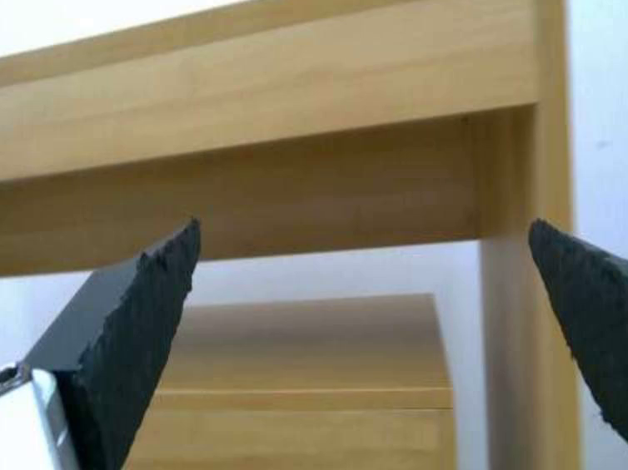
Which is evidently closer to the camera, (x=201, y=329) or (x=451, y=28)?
(x=451, y=28)

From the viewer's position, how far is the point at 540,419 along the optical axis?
1.184ft

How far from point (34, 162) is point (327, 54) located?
331 millimetres

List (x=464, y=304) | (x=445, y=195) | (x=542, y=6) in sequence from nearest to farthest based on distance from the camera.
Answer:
1. (x=542, y=6)
2. (x=445, y=195)
3. (x=464, y=304)

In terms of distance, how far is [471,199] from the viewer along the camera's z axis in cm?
66.3

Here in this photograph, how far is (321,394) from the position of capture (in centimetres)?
42.3

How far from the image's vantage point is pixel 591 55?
0.90m

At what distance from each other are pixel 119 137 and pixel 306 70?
20.1 cm

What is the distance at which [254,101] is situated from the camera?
14.77 inches

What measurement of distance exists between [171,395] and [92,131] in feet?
0.75

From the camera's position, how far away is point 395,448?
40.3 centimetres

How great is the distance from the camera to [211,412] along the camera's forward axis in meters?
0.46

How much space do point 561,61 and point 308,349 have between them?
0.39 meters

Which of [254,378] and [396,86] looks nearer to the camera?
[396,86]

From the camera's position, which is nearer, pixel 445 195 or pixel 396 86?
pixel 396 86

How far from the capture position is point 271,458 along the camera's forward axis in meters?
0.44

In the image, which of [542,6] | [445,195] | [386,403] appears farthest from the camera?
[445,195]

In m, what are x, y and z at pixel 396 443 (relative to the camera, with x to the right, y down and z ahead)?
(0.084, 0.158, 0.402)

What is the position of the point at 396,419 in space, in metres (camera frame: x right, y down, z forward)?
(0.083, 0.139, 0.402)

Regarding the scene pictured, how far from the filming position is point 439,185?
66.9 centimetres

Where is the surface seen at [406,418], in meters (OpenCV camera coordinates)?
(0.092, 0.138, 0.400)

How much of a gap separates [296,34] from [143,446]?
38.2 cm

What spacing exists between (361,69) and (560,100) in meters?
0.16
